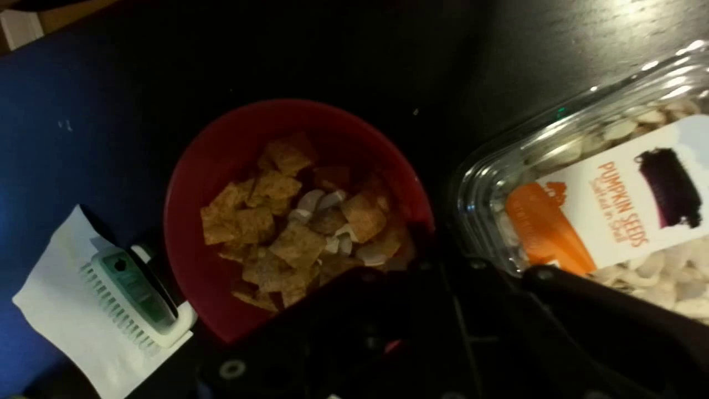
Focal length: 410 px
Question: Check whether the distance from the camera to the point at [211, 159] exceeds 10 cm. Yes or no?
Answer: Yes

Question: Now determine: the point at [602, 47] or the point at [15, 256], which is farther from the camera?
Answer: The point at [15, 256]

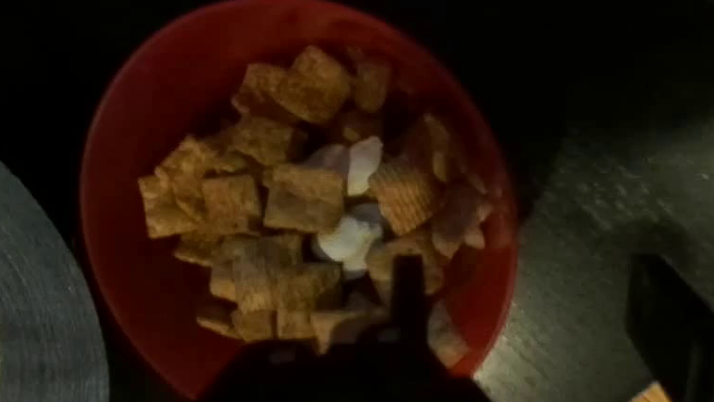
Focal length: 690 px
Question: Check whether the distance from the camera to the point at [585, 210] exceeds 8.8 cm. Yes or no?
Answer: Yes

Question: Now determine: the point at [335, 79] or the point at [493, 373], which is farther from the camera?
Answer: The point at [493, 373]

